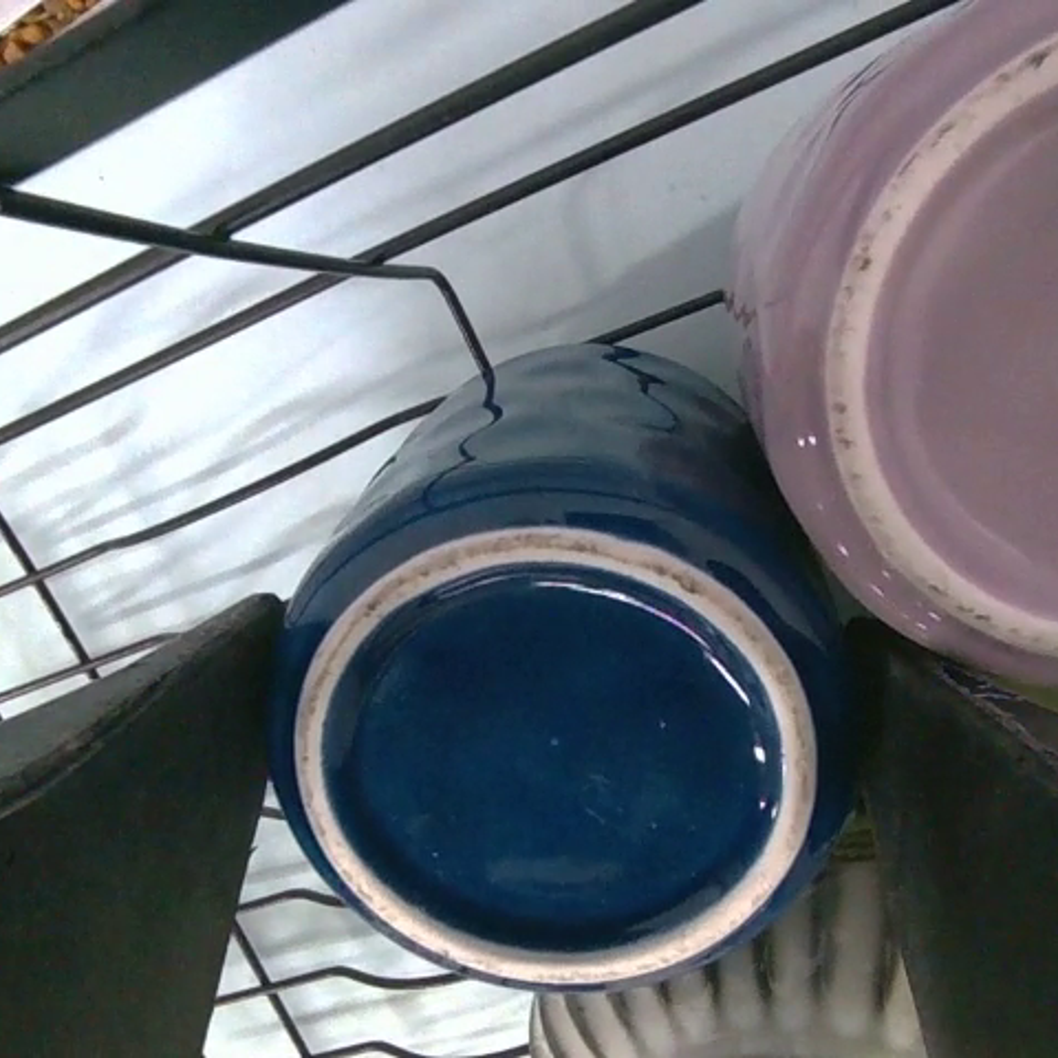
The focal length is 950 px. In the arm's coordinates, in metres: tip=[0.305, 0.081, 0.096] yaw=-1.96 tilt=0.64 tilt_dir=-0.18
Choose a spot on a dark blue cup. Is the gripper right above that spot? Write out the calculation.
Dark blue cup: pixel (563, 754)
Going straight down, the gripper lands at: (561, 645)
Error right in the image ≈ 0.004 m
Error up in the image ≈ -0.005 m
Image right, in the arm's axes = (cos(yaw), sin(yaw)) = (cos(-1.96), sin(-1.96)) = (-0.379, -0.925)
Image up, in the arm's axes = (-sin(yaw), cos(yaw)) = (0.925, -0.379)
Move = error right * image right + error up * image up = 0.004 * (-0.379, -0.925) + (-0.005) * (0.925, -0.379) = (-0.006, -0.002) m
New position = tip + move = (0.305, 0.081) + (-0.006, -0.002) = (0.299, 0.079) m
Distance to move = sqrt((-0.006)^2 + (-0.002)^2) = 0.006 m
Lined up (within 0.02 m)? 0.006 < 0.02, so yes
